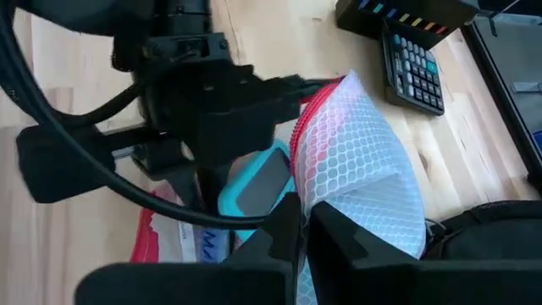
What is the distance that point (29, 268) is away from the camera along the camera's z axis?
21.7 cm

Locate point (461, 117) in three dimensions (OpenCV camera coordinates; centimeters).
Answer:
(31.2, -6.2, 44.9)

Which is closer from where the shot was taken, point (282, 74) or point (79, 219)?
point (79, 219)

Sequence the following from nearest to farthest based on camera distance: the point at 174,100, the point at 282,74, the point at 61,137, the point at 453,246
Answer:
the point at 61,137, the point at 174,100, the point at 453,246, the point at 282,74

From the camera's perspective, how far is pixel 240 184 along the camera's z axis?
252 mm

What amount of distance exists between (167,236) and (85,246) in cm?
6.8

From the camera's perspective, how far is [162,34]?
0.152 m

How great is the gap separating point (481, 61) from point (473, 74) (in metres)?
0.035

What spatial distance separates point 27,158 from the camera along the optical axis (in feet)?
0.412

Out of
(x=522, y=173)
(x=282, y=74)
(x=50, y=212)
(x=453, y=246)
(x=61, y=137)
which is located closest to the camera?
(x=61, y=137)

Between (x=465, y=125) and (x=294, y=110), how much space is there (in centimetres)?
41.7

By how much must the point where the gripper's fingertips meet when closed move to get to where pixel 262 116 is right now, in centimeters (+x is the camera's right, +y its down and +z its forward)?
(-1.6, -3.8, 3.2)

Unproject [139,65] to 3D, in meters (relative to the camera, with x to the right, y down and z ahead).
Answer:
(-0.076, -0.050, 0.155)

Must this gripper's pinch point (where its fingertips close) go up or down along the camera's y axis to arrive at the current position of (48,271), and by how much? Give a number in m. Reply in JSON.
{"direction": "down", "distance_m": 0.077}

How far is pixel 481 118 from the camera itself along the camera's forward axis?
465 millimetres

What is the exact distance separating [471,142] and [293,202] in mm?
466

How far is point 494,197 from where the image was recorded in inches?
16.34

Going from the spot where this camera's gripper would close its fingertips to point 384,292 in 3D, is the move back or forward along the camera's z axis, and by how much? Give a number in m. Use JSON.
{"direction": "back", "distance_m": 0.065}

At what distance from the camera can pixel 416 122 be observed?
0.411m

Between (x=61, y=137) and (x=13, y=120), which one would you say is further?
(x=13, y=120)

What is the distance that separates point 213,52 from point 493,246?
1.162 feet

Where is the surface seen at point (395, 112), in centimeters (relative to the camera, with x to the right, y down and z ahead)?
(18.2, -6.2, 40.3)

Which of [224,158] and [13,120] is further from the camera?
[13,120]

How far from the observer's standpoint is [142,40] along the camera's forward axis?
148 millimetres

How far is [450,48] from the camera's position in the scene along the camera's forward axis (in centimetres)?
49.9

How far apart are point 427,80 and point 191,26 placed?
0.389 metres

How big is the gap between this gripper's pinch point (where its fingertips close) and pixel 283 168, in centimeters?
18.4
